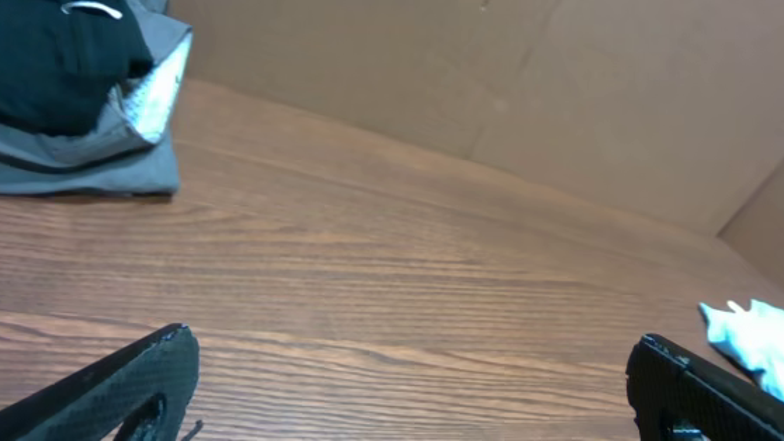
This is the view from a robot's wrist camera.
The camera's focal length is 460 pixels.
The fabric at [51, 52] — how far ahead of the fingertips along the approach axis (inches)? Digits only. 8.7
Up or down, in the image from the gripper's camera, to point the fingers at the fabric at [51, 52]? up
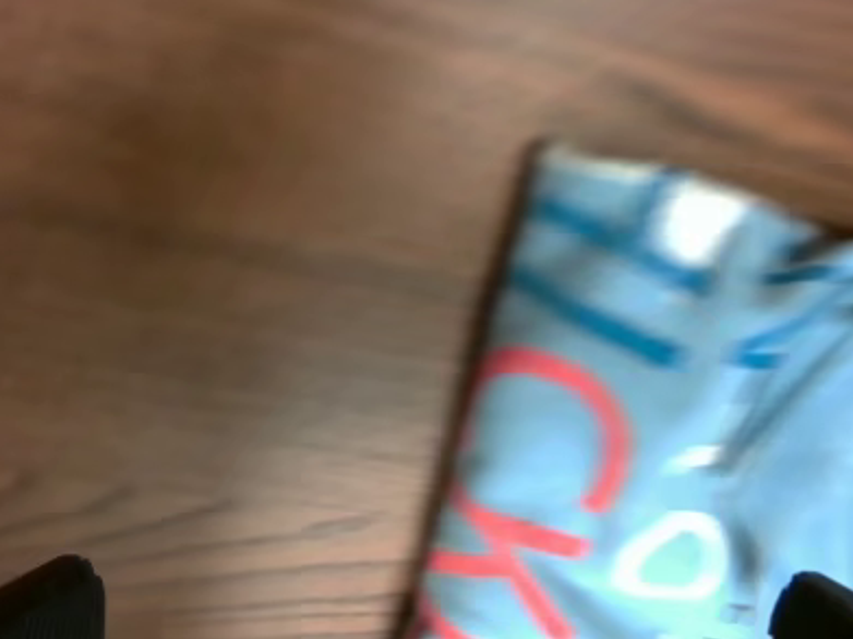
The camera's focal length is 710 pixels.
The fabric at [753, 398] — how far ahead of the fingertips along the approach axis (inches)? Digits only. 3.8
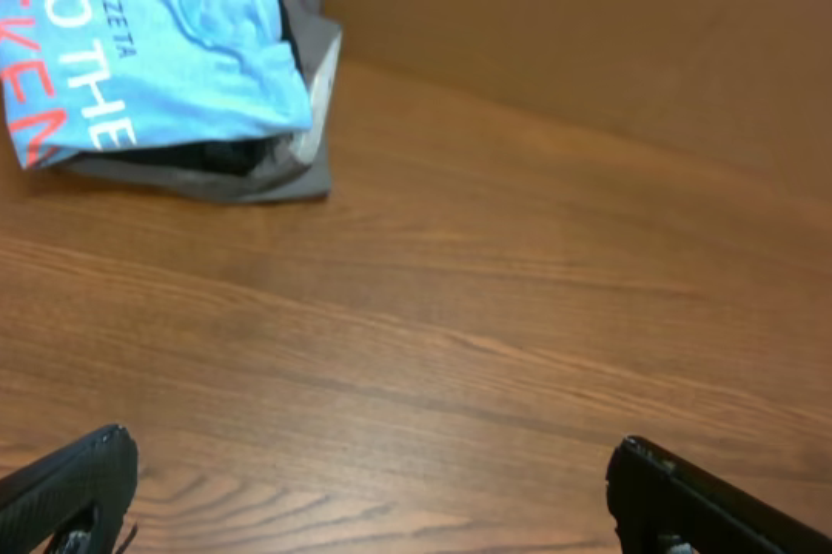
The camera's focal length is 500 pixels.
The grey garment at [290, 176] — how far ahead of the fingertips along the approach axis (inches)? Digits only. 16.0
